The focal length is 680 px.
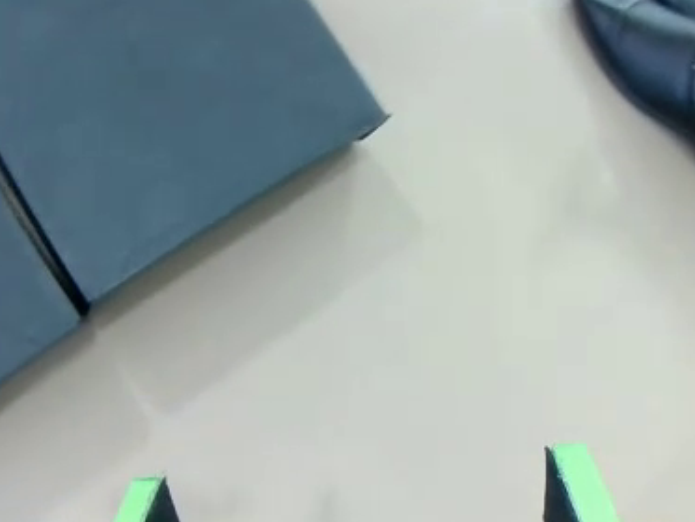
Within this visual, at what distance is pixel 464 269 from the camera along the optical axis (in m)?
0.460

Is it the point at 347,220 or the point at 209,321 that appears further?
the point at 347,220

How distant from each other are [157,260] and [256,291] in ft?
0.273

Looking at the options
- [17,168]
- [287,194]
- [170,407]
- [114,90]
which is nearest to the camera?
[17,168]

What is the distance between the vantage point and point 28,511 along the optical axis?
13.96 inches

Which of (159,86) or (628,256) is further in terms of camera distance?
(628,256)

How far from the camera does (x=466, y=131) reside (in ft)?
1.643

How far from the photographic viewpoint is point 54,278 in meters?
0.342

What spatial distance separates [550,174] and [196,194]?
0.898 ft

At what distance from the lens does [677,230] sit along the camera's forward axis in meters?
0.506

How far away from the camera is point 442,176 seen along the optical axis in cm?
48.3

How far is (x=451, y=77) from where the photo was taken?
51.7 centimetres

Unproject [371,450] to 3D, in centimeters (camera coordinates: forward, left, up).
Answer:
(40.6, -1.5, -11.7)

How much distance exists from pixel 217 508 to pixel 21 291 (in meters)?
0.168

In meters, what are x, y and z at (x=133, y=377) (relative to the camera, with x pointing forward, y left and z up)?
(0.396, 0.132, -0.071)

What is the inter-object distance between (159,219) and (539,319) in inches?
10.34

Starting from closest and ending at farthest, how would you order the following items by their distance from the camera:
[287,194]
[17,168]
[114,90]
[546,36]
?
1. [17,168]
2. [114,90]
3. [287,194]
4. [546,36]

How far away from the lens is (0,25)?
347 mm

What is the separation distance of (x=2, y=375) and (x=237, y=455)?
146mm

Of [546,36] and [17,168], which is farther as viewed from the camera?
[546,36]

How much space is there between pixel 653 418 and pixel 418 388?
0.589 feet

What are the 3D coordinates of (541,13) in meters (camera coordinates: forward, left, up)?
(0.563, -0.173, 0.222)

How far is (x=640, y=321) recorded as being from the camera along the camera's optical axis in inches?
18.52
